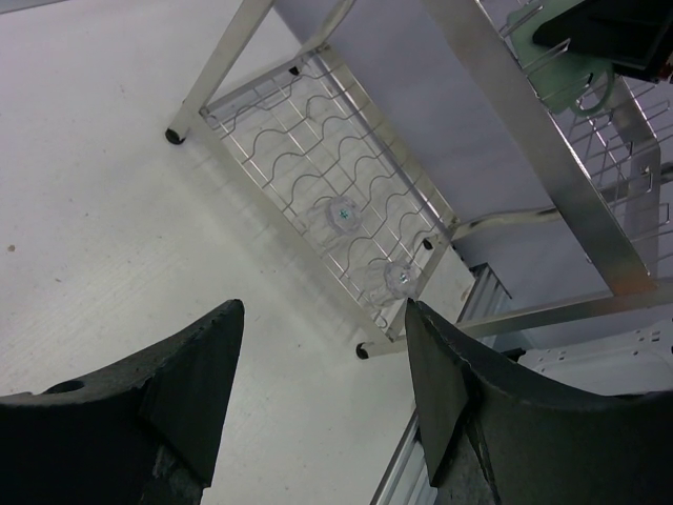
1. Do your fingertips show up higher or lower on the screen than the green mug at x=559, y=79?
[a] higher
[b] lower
[b] lower
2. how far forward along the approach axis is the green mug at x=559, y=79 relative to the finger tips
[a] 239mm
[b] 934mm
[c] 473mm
[a] 239mm
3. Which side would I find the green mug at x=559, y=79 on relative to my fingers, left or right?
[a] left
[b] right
[b] right
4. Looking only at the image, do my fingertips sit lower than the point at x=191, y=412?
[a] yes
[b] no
[b] no
